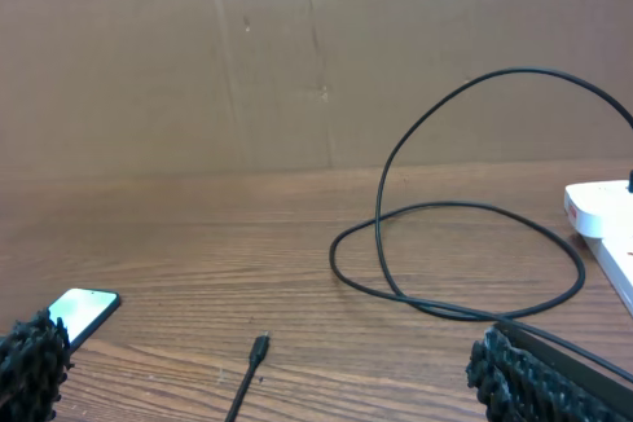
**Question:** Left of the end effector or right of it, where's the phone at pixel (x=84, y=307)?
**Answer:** To center on the phone at pixel (x=84, y=307), the arm must translate left.

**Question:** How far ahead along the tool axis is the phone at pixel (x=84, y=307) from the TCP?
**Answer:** The phone at pixel (x=84, y=307) lies ahead of the gripper tips, along the gripper axis, by 0.269m.

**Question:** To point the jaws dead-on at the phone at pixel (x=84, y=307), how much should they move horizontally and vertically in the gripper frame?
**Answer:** Aligning the claw with the phone at pixel (x=84, y=307) in the gripper's frame takes 0.205m to the left and 0.220m down.

